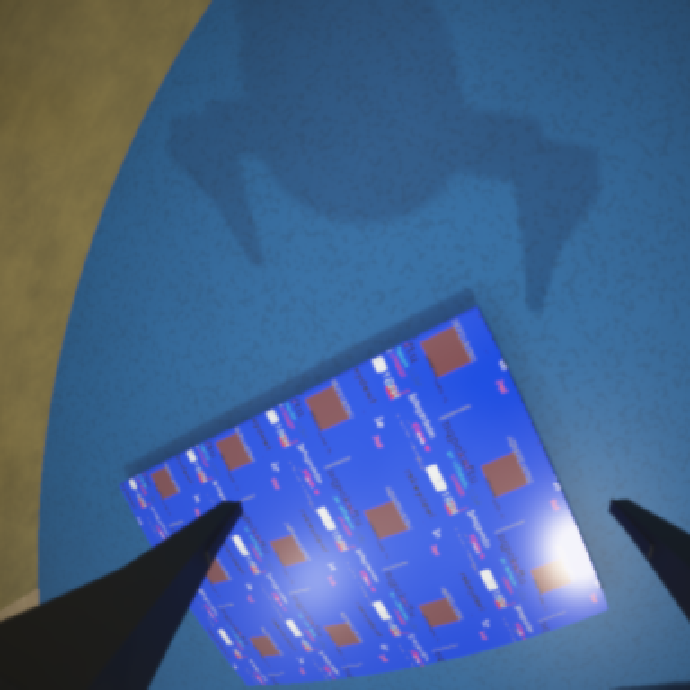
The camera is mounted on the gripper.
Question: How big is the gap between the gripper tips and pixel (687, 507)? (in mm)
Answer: The fingertips are 153 mm from pixel (687, 507).

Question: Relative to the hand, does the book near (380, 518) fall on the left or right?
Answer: Left!

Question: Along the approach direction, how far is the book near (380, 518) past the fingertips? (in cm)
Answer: The book near (380, 518) is 8 cm ahead.

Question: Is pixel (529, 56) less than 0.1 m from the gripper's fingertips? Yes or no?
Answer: No.

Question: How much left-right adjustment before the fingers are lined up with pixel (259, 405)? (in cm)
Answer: About 8 cm to the left, I think.

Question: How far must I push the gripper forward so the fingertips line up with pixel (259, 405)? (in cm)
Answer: Around 11 cm forward.

